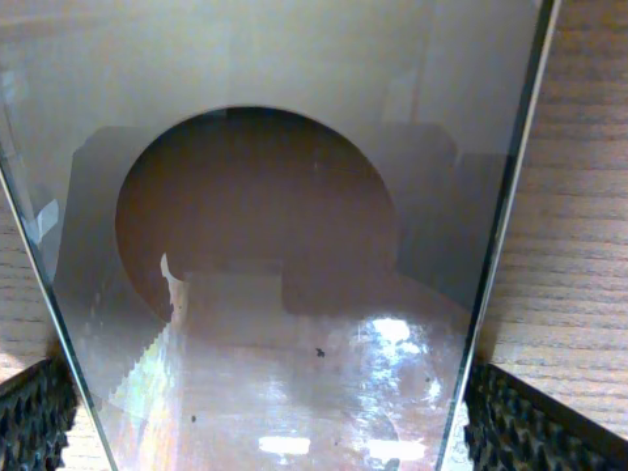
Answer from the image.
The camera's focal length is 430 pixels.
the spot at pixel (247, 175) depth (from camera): 72 mm.
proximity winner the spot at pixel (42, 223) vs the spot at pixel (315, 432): The spot at pixel (42, 223).
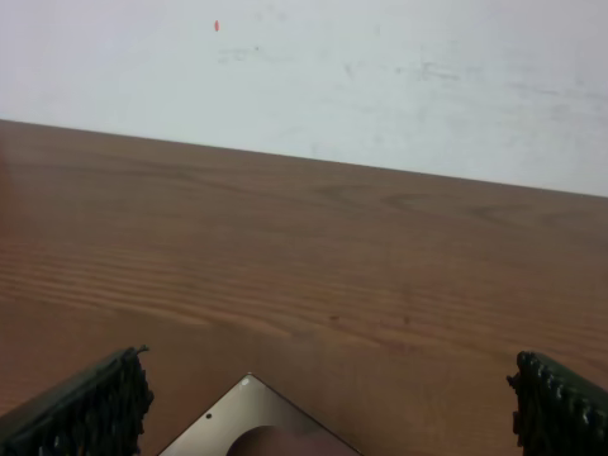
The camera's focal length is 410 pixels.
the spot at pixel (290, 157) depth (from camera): 621 mm.
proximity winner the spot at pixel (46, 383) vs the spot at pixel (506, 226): The spot at pixel (46, 383).
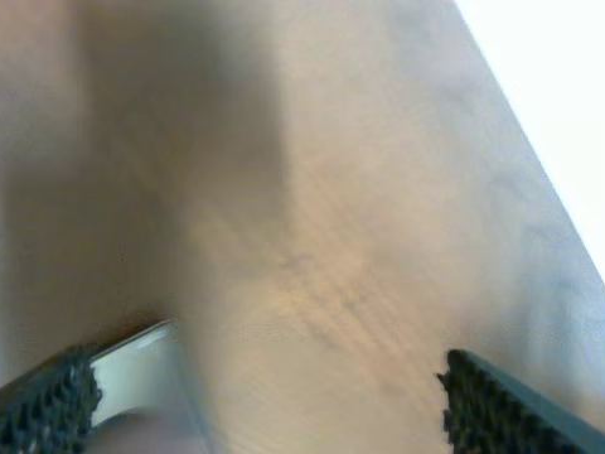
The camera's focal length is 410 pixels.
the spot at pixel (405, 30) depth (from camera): 304 mm.
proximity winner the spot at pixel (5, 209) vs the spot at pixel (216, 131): The spot at pixel (5, 209).
